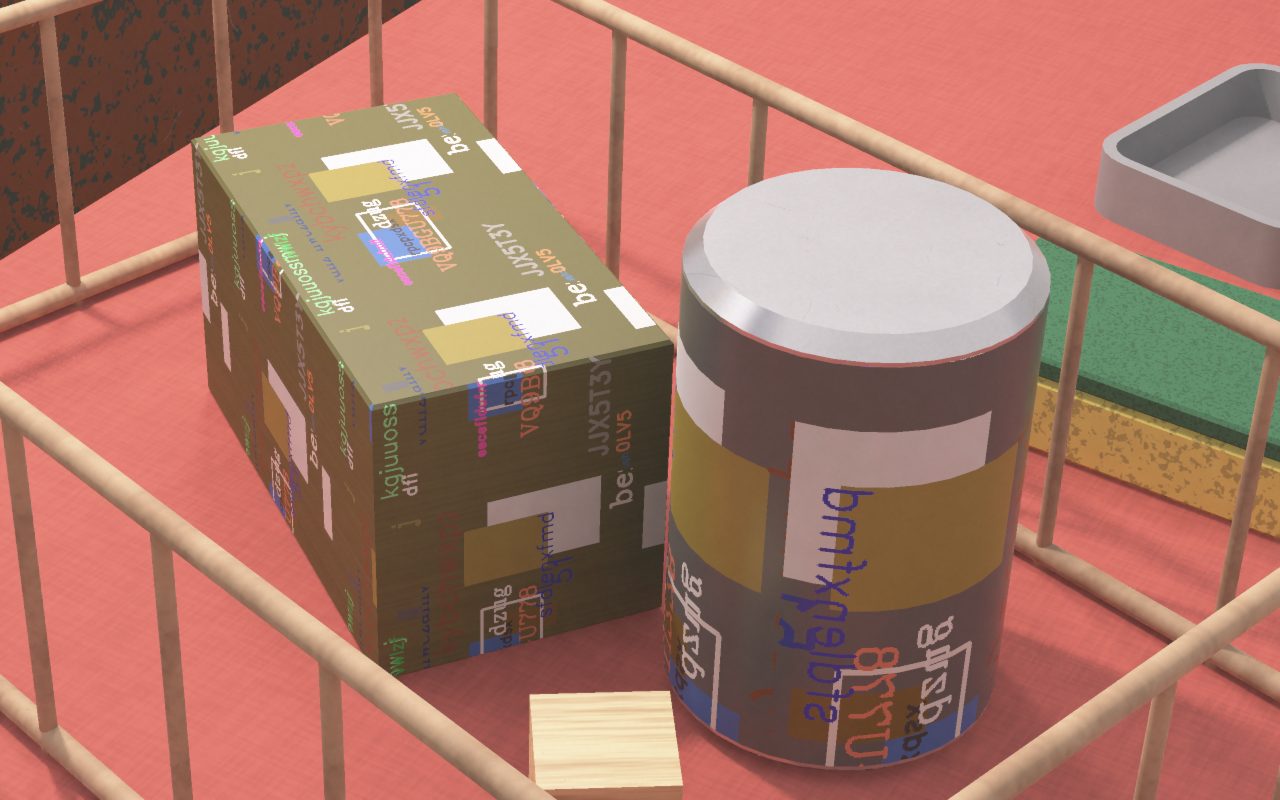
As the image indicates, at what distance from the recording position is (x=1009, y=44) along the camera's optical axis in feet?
2.794

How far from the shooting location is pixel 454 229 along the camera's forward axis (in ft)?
1.939

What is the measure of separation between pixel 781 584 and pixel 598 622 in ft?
0.256

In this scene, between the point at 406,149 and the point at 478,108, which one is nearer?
the point at 406,149

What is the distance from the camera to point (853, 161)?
780mm

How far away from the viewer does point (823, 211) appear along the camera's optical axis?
0.528 meters

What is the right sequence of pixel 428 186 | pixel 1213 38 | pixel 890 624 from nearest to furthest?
1. pixel 890 624
2. pixel 428 186
3. pixel 1213 38

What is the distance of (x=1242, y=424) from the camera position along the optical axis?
0.616m

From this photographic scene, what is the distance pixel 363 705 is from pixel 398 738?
0.014 metres

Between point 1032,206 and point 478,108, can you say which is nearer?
point 1032,206

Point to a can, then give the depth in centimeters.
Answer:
(848, 463), 50.1 centimeters

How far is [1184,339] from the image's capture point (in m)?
0.647

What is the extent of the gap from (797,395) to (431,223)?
0.131m

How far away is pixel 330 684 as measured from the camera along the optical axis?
443 mm

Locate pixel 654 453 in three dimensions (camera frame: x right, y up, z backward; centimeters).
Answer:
(0.3, -1.2, -56.9)

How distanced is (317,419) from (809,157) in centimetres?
25.6

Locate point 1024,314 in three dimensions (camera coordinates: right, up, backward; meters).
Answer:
(0.075, 0.017, -0.502)

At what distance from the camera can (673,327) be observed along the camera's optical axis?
2.248 feet
